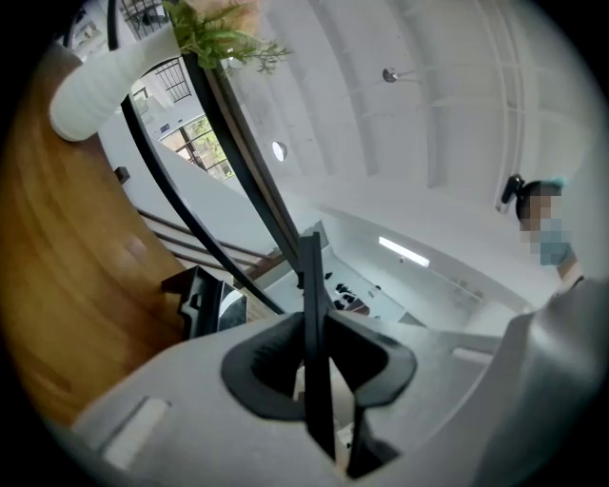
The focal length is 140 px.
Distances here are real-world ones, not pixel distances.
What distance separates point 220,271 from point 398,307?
412.8 centimetres

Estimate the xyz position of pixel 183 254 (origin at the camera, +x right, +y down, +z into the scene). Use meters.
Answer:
(-1.526, 0.137, 1.414)

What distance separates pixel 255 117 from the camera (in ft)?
13.548

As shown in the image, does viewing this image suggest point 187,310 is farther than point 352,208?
No

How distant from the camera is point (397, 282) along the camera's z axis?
138.47 inches

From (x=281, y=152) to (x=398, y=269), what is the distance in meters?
4.707

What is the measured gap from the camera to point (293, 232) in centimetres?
53.0

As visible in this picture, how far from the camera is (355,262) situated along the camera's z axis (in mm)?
4317

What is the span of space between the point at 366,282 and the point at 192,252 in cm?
411.4

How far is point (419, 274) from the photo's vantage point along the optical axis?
10.954 feet

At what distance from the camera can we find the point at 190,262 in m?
1.537

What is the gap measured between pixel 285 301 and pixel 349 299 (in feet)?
5.936

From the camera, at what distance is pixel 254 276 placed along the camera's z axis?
7.198 feet

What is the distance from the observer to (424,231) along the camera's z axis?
5.383ft

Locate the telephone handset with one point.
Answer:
[311,315]

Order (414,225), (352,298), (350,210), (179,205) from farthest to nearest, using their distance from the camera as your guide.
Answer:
1. (352,298)
2. (350,210)
3. (414,225)
4. (179,205)

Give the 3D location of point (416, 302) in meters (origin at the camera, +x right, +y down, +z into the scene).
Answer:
(2.748, 1.543, 3.054)

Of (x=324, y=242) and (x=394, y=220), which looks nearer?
(x=394, y=220)
